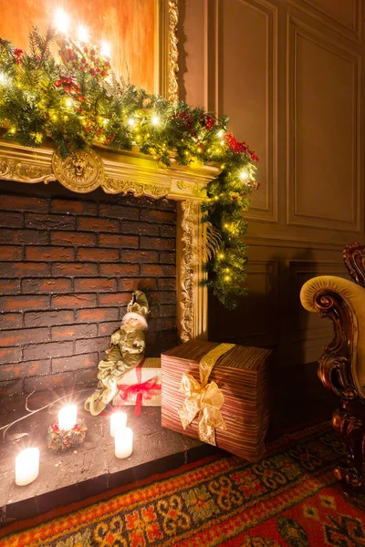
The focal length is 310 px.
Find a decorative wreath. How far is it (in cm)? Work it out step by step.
Position in the image: (66, 437)
Opposite edges: (46, 443), (87, 429)
Span in pixels = √((87 - 46)² + (443 - 429)²) = 43 px
Real span ≈ 13.5 cm
Distance = focal length × real span / span in pixels = 310 × 13.5 / 43 = 97.3 cm
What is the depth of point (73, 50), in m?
1.29
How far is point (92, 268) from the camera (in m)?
1.32
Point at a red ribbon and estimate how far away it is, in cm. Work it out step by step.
Position in the image: (139, 389)
Opposite edges: (123, 401), (157, 376)
Span in pixels = √((157 - 123)² + (401 - 376)²) = 42 px
Real span ≈ 16.5 cm
Distance = focal length × real span / span in pixels = 310 × 16.5 / 42 = 121.8 cm
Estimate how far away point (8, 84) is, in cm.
99.3
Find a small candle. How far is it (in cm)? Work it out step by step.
Position in the image: (26, 466)
Opposite edges: (22, 485), (32, 448)
Span in pixels = √((32 - 22)² + (485 - 448)²) = 38 px
Real span ≈ 10.5 cm
Distance = focal length × real span / span in pixels = 310 × 10.5 / 38 = 85.7 cm
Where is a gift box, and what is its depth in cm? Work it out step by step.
Position in the image: (217, 395)
Opposite edges: (171, 349), (264, 441)
Span in pixels = √((264 - 171)² + (441 - 349)²) = 131 px
Real span ≈ 43.3 cm
Distance = focal length × real span / span in pixels = 310 × 43.3 / 131 = 102.5 cm
